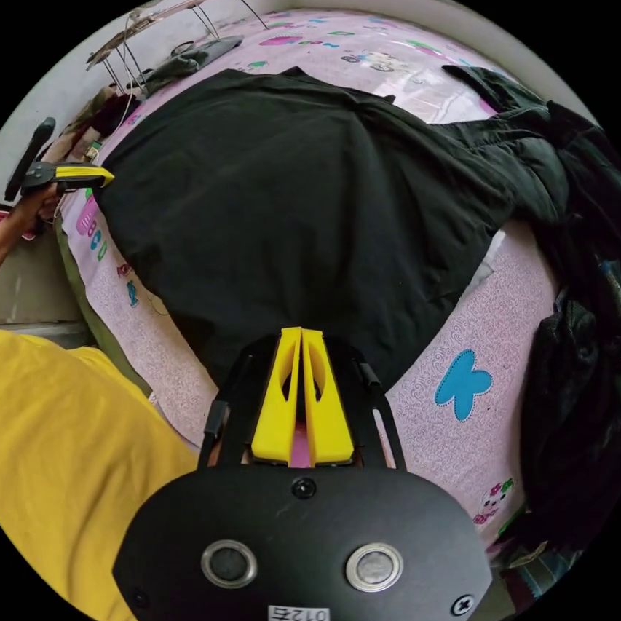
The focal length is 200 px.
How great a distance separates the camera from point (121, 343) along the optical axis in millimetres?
210

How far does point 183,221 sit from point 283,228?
10.8 centimetres

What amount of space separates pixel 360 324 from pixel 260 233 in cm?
11.2

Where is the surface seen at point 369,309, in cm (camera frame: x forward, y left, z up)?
(15.1, -4.5, 0.2)

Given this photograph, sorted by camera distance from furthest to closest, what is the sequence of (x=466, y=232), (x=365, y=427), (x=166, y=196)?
(x=166, y=196), (x=466, y=232), (x=365, y=427)

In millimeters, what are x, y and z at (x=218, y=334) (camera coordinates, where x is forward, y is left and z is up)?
(163, 79, -20)

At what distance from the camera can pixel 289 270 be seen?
0.162 m

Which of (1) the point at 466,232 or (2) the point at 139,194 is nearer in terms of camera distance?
(1) the point at 466,232

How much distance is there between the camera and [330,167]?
0.164 m

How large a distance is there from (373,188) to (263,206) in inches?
3.91

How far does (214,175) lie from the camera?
0.175 m

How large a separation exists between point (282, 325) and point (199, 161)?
0.704 feet

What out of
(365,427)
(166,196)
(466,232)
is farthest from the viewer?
(166,196)

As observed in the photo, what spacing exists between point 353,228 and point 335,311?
0.069 metres

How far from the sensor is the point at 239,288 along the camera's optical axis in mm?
166

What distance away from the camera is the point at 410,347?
14.8 centimetres

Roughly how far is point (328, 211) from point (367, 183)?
48mm

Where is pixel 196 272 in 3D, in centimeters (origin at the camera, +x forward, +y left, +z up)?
(16.8, 10.4, 3.7)

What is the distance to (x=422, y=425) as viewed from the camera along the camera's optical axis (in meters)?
0.168

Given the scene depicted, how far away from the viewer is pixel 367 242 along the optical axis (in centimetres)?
15.7

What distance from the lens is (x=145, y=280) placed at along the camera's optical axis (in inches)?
6.84

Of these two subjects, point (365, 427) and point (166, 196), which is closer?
point (365, 427)

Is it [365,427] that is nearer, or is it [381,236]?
[365,427]
